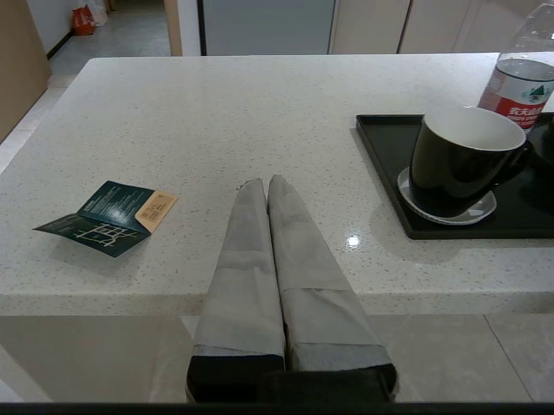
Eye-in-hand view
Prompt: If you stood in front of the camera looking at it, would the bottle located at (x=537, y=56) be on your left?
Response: yes

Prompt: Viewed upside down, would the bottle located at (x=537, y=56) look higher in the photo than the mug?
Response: no

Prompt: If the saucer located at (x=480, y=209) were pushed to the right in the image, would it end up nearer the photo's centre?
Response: no

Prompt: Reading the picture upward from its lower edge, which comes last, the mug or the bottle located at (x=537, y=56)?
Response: the bottle

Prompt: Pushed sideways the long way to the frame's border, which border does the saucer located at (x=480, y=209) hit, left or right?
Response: left

